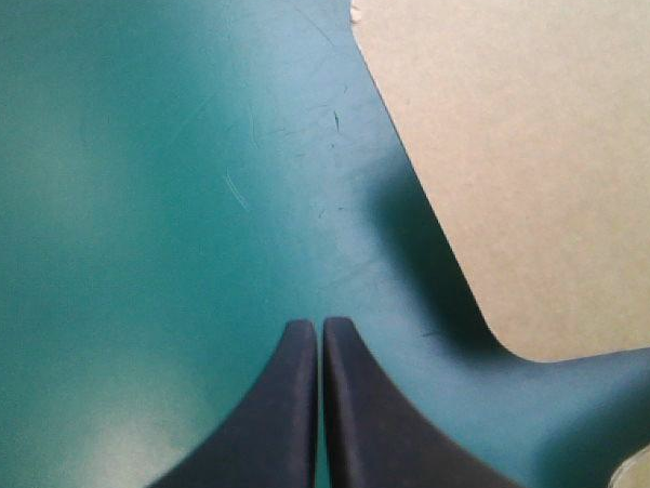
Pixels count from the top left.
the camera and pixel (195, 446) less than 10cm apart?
Nope.
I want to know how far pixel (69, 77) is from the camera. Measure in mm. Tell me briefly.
The estimated depth of pixel (69, 77) from the camera is 244mm.
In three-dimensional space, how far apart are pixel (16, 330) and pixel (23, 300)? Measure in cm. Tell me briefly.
The distance from pixel (16, 330) to pixel (23, 300) is 1.2cm.
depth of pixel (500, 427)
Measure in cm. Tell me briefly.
Measured from the camera, pixel (500, 427) is 19.7cm away.
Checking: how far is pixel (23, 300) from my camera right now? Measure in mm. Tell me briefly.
Pixel (23, 300) sits 219mm from the camera.
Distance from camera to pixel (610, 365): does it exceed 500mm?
Nope.
